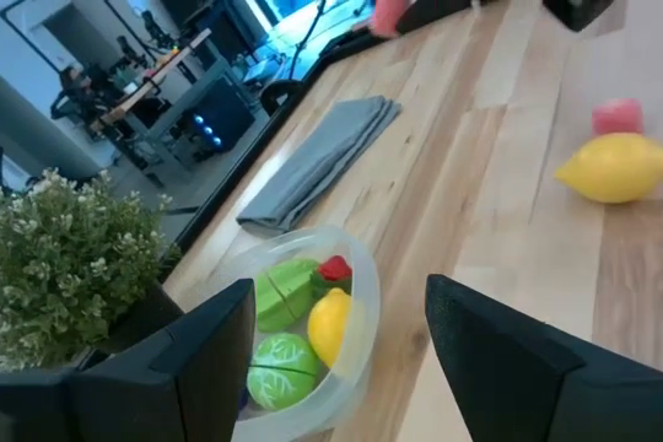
If someone crossed the yellow fruit near column 620, row 165 over to the gripper's opposite side, would it move left or right as seen by the camera?
left

Quick one: tapping the green ball to move it farther from the yellow fruit near column 620, row 165. right or left side, as seen in the image?
right

